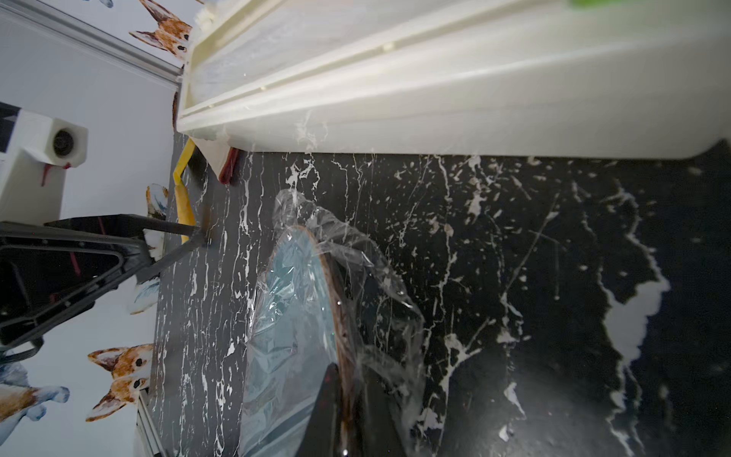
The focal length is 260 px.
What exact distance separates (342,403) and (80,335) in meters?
0.790

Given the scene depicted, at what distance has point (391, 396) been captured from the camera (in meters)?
0.145

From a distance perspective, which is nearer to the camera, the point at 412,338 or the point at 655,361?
the point at 655,361

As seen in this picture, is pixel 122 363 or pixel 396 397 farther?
pixel 122 363

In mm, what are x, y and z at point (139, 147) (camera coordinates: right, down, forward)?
(-499, -183, 596)

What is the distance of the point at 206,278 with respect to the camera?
0.378 m

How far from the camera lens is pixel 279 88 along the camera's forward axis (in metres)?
0.123

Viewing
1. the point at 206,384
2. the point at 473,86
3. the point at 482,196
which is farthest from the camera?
the point at 206,384

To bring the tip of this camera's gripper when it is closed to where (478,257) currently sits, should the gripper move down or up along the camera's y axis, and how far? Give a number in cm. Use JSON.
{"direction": "up", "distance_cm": 3.9}

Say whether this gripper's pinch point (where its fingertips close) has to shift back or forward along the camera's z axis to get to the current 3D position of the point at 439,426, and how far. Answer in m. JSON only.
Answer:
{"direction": "forward", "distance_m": 0.041}

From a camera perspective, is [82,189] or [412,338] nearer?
[412,338]

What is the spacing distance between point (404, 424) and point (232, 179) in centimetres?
32.0

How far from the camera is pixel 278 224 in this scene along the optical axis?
9.95 inches

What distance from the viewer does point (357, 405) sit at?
0.076 m

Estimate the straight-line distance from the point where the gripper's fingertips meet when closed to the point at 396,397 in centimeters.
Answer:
6.6

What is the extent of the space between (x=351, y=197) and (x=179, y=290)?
43.0cm

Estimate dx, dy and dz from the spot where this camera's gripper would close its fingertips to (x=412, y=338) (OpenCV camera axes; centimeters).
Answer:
(3.3, 0.6, 5.2)

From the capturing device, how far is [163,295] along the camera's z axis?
21.03 inches

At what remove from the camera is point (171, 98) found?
24.70 inches

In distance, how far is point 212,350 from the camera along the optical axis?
13.56 inches

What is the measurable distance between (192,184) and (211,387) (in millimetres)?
311

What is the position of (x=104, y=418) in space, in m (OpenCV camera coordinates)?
(-0.585, 0.408, 0.598)

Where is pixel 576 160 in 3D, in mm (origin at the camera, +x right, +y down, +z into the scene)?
(93, -28, 107)

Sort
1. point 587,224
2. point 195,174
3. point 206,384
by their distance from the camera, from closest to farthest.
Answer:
point 587,224
point 206,384
point 195,174

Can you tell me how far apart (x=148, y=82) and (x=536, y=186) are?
2.633 feet

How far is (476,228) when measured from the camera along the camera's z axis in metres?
0.131

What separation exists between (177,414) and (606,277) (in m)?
0.575
